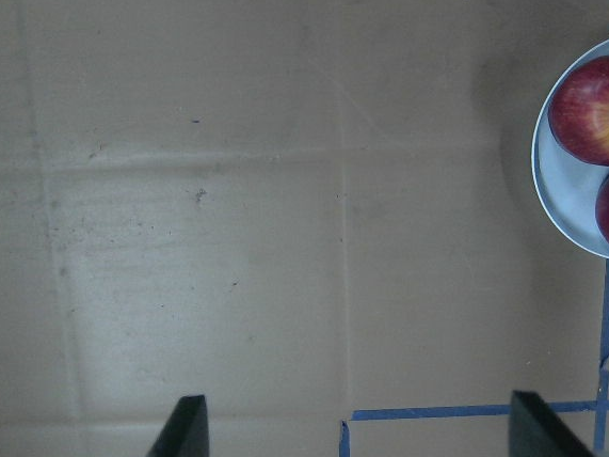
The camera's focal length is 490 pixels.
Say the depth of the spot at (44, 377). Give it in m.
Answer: About 0.45 metres
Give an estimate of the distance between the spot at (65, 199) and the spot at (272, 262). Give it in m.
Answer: About 0.18 metres
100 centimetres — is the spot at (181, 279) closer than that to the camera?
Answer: Yes
